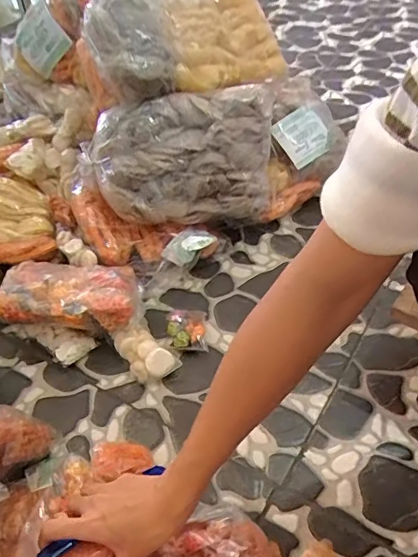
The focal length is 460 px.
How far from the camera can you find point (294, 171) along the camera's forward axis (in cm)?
83.3

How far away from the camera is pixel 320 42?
4.101 feet

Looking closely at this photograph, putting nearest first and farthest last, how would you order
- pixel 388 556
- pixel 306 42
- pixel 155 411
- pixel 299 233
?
pixel 388 556 < pixel 155 411 < pixel 299 233 < pixel 306 42

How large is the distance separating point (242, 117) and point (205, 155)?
0.074 metres

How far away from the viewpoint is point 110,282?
65.1 centimetres

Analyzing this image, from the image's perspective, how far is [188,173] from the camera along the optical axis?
715 mm

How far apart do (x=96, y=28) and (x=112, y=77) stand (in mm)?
59

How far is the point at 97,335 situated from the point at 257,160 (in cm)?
35.7

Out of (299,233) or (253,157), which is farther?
(299,233)

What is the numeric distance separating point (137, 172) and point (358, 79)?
670mm

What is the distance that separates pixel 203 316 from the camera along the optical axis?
2.234 ft

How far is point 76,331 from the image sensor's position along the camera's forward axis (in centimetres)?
64.1

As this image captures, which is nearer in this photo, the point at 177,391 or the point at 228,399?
the point at 228,399

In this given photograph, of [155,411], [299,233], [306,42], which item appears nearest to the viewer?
[155,411]

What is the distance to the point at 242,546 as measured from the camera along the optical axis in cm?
41.4

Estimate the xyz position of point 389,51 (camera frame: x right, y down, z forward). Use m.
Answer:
(0.426, -0.530, 1.185)

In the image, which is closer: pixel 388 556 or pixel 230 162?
pixel 388 556

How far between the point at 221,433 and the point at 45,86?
0.744 metres

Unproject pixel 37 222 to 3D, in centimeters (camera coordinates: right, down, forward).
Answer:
(-28.2, -9.0, 76.6)

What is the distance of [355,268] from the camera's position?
0.941 feet

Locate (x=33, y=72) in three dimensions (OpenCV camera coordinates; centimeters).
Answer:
(-31.3, -36.1, 85.6)

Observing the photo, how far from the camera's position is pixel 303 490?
501 mm

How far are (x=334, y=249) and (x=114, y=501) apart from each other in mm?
285
